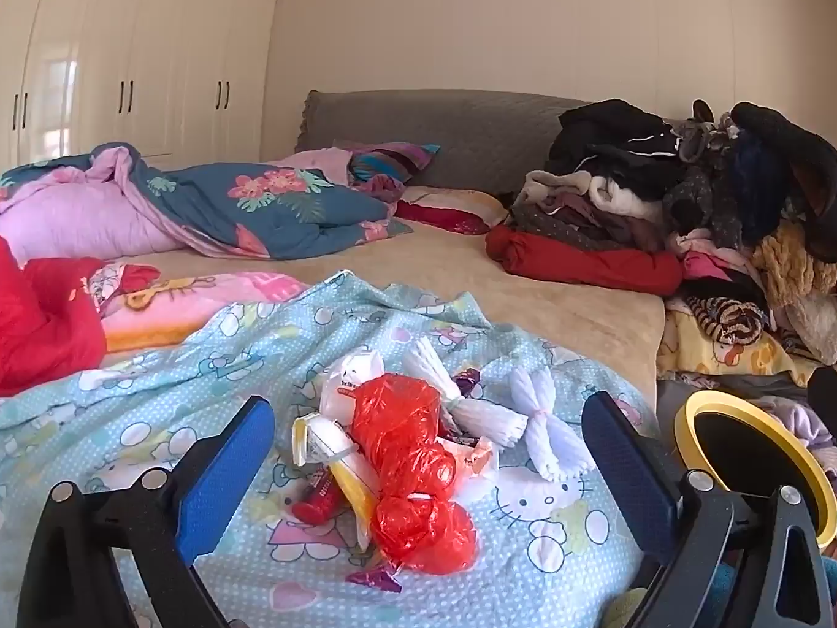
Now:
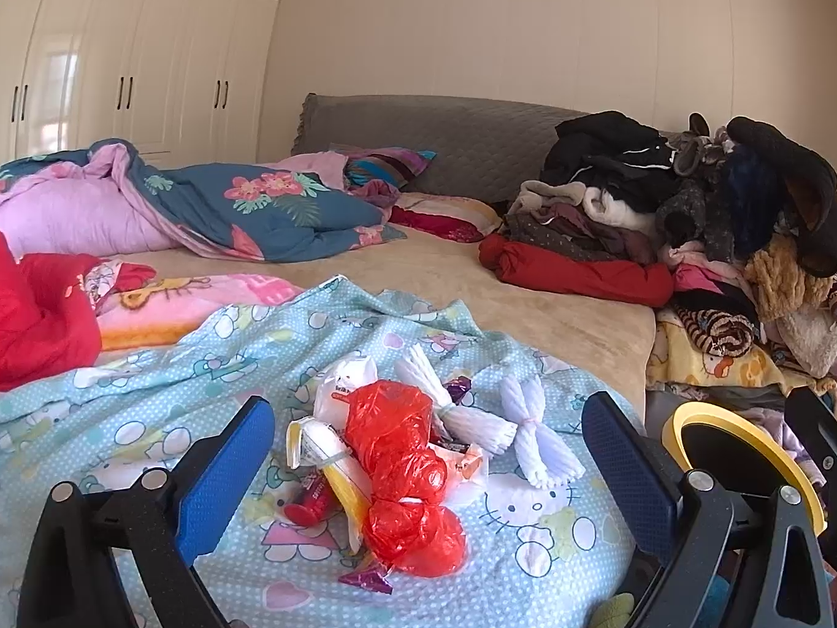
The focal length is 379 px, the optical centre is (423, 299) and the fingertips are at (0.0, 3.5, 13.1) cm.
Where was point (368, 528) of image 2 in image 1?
[376, 526]
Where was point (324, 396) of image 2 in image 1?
[329, 392]
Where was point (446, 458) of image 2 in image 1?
[455, 452]
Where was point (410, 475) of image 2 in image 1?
[418, 471]
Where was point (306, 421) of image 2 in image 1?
[312, 417]
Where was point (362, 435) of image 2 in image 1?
[369, 431]
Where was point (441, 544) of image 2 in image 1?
[450, 540]
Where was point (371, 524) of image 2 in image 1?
[379, 521]
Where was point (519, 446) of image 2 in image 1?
[529, 439]
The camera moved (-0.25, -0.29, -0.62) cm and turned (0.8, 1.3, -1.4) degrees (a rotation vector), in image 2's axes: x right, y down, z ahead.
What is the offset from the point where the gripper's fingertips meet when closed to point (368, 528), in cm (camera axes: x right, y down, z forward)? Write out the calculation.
Same point in image 1: (376, 526)
Lens distortion: too large to triangulate
Estimated depth: about 21.7 cm
Right of the camera: about -3.6 cm
Down from the camera: about 15.4 cm
Offset = (right, down, depth) - fingertips = (-3.6, 15.4, 21.7) - (0.0, 3.5, 13.1) = (-3.6, 11.9, 8.6) cm
Between the fingers? no
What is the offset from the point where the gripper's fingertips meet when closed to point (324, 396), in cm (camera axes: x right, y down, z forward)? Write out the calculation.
Same point in image 1: (329, 392)
Lens distortion: small
Corrected for the turn = (329, 392) rotated by (-0.8, -1.3, 1.4) degrees = (317, 396)
Parallax in x = 317 - 324 = -7 px, too small to triangulate
Estimated depth: about 29.9 cm
Right of the camera: about -8.2 cm
Down from the camera: about 8.1 cm
Offset = (right, down, depth) - fingertips = (-8.2, 8.1, 29.9) - (0.0, 3.5, 13.1) = (-8.2, 4.6, 16.8) cm
Between the fingers? no
